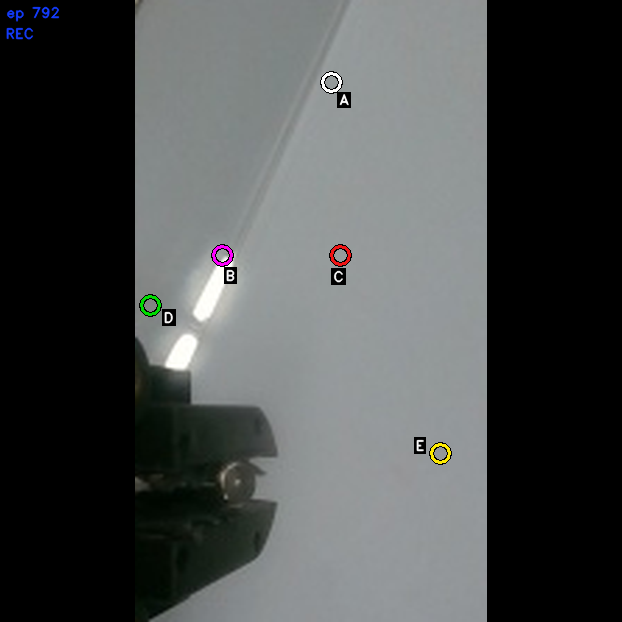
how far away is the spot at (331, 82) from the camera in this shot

226 mm

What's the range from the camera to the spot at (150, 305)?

154 mm

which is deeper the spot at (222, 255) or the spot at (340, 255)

The spot at (340, 255)

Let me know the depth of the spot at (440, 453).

213 mm

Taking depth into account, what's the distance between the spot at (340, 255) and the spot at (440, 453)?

77 mm

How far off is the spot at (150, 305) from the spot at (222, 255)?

29 mm

